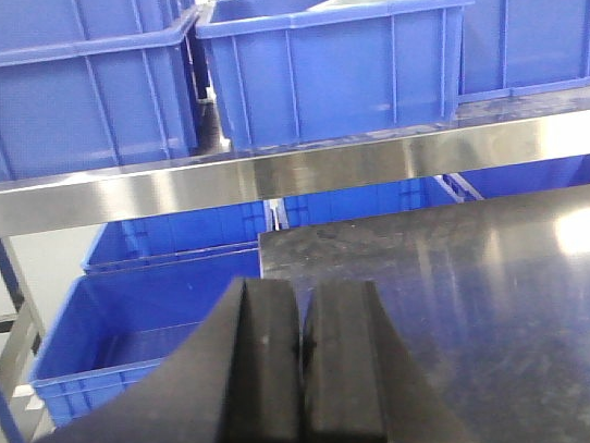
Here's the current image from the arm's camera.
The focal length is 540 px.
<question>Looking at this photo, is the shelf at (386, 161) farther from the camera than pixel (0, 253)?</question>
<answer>Nope.</answer>
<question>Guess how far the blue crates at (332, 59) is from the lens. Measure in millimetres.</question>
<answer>673 mm or so.</answer>
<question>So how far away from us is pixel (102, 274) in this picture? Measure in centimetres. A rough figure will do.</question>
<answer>It's about 113 cm away.</answer>
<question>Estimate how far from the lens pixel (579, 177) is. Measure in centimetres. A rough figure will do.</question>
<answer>Estimated at 133 cm.</answer>
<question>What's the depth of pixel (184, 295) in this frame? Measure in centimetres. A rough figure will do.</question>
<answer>About 118 cm.</answer>
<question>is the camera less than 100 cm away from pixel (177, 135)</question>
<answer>Yep.</answer>
